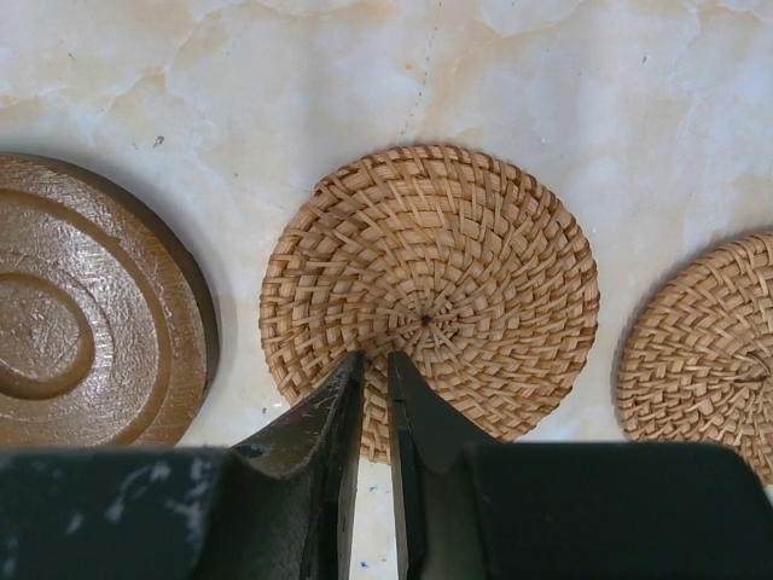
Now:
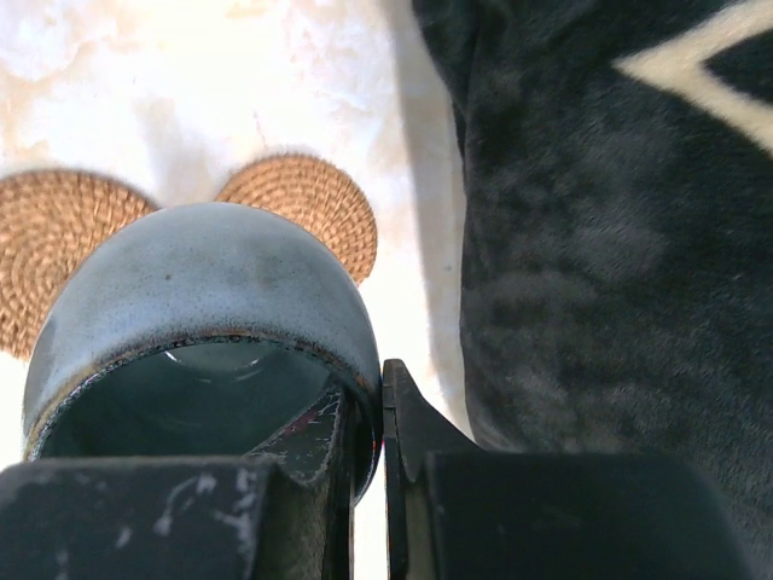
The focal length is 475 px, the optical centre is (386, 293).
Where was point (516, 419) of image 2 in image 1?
out of view
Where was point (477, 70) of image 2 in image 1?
out of view
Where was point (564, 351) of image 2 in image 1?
out of view
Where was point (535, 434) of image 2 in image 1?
out of view
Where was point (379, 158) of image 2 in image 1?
out of view
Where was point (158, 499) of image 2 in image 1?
on the gripper
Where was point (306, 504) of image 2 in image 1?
on the gripper
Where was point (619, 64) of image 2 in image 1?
out of view
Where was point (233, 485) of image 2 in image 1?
on the gripper
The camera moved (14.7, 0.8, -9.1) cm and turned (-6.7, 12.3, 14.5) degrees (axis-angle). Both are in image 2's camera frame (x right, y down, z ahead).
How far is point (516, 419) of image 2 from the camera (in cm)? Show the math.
In image 1: out of view, so can't triangulate
Estimated depth ≈ 26.8 cm
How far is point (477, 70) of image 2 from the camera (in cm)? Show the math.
In image 1: out of view, so can't triangulate
Estimated depth ≈ 21.3 cm
